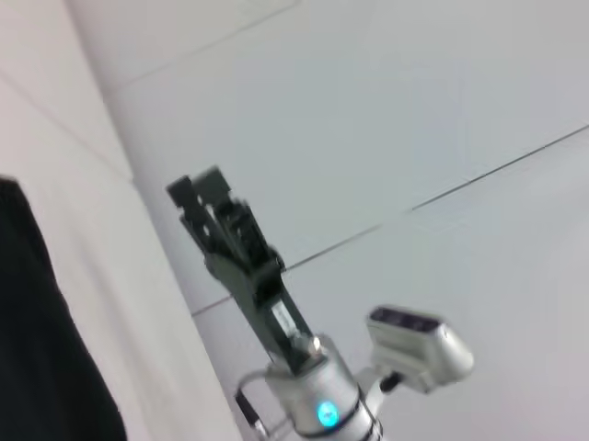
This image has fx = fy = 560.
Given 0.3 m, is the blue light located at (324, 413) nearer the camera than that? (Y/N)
N

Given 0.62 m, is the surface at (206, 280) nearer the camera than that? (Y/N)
N

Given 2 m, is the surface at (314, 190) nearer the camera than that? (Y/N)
Y

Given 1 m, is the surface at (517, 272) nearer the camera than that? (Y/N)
Y

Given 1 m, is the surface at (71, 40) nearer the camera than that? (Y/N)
Y

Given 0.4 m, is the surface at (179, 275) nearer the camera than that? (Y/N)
N

